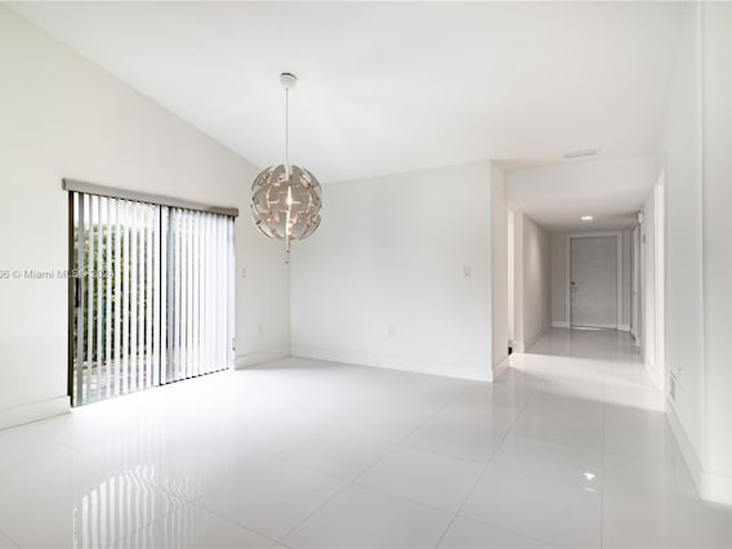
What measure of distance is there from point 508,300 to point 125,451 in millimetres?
4862

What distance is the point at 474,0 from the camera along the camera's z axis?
2.50 m

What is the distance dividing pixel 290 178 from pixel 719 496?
10.5 ft

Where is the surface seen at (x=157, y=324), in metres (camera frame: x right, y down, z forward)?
(-2.27, 0.54, 4.27)

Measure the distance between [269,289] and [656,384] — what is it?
4.81m

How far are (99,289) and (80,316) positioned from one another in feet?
0.96

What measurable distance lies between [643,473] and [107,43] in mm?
5129

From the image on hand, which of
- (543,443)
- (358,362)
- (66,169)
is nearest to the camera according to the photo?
(543,443)

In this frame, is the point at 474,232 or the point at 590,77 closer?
the point at 590,77

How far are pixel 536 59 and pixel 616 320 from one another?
7.57m

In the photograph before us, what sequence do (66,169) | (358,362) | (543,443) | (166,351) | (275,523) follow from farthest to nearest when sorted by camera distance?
(358,362), (166,351), (66,169), (543,443), (275,523)

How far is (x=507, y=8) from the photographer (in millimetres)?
2537

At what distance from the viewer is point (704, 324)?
219cm

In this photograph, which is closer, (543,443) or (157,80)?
(543,443)

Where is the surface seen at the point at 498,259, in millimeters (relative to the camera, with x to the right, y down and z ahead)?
(1598, -179, 4782)

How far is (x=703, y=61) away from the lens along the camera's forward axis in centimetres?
216

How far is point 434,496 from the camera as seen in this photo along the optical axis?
213cm

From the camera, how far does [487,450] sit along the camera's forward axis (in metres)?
2.71

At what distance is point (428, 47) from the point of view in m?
2.91

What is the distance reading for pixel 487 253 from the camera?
454 centimetres

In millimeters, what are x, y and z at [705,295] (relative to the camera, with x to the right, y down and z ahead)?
(1863, 117, 2179)

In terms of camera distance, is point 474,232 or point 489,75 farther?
point 474,232

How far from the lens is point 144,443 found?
283cm
